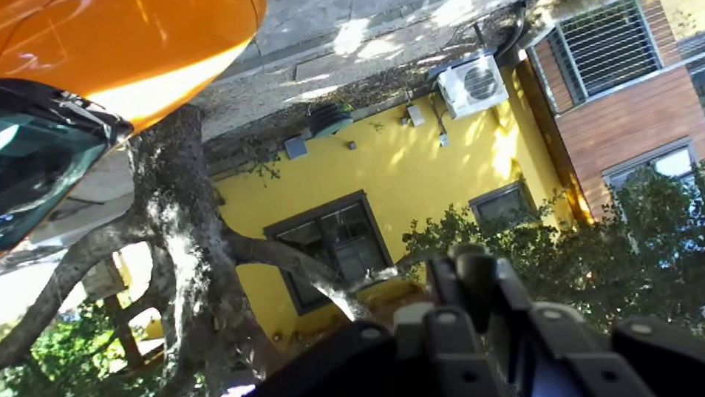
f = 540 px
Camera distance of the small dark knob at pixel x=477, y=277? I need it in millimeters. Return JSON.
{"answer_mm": 169}

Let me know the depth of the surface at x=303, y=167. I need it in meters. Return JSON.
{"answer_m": 6.851}

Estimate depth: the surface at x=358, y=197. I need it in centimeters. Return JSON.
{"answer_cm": 672.4}

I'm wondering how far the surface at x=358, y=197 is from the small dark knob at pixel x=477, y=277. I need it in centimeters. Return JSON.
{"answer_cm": 655.6}

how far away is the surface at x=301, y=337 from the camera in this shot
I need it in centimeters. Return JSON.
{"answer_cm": 647.8}

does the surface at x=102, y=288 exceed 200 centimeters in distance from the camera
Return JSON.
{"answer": true}

